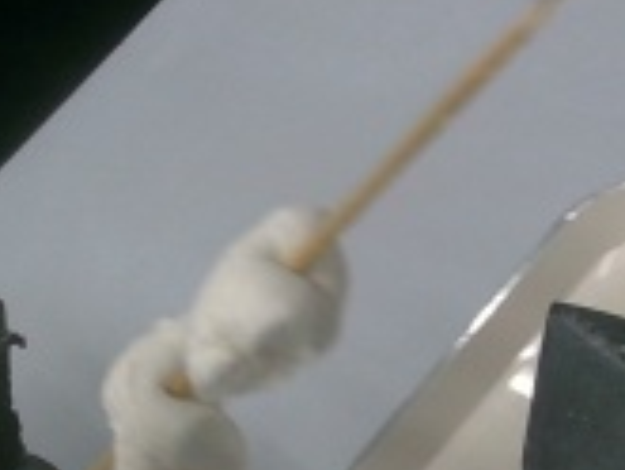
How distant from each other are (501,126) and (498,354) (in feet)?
0.341

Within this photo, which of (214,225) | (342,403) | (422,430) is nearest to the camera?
(422,430)

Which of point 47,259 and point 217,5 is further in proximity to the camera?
point 217,5

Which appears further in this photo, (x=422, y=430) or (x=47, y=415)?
(x=47, y=415)

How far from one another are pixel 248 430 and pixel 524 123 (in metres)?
0.149

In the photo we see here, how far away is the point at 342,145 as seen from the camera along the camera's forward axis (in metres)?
0.351

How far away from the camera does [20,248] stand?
1.329 feet

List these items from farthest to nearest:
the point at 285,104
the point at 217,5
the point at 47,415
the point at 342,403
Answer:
the point at 217,5
the point at 285,104
the point at 47,415
the point at 342,403

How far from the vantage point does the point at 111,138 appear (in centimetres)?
43.5

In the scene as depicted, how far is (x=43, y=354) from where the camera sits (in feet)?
1.127

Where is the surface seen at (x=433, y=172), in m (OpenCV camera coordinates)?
(0.043, -0.022, 0.319)

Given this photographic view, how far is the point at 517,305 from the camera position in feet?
0.817

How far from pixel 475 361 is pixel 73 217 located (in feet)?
0.768

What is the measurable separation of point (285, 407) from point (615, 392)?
19.3cm

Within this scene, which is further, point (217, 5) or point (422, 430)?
point (217, 5)

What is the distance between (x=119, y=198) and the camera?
39.5 centimetres

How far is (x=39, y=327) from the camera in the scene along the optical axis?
0.358 m

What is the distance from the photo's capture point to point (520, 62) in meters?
0.339

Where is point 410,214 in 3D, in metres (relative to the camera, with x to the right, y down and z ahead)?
(0.034, -0.007, 0.310)

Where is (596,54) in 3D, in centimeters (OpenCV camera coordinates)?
(10.1, -6.4, 32.5)

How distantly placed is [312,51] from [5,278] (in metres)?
0.186

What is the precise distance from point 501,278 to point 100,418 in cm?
15.5

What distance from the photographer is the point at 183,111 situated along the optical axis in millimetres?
422
